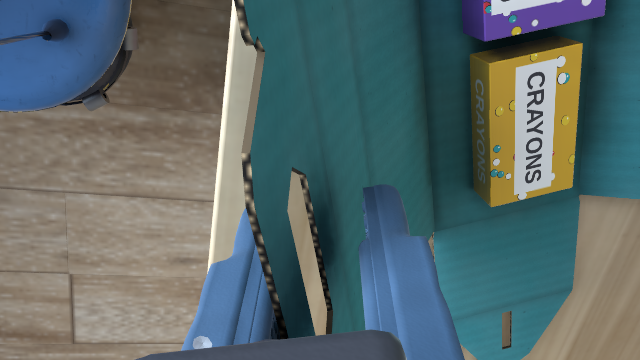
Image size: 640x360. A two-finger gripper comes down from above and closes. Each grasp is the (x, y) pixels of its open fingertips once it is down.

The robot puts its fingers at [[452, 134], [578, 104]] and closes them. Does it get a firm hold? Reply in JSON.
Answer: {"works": true}

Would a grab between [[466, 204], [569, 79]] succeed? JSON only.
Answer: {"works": false, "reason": "finger_hits_object"}

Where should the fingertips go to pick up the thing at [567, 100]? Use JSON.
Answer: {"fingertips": [[440, 142], [589, 92]]}

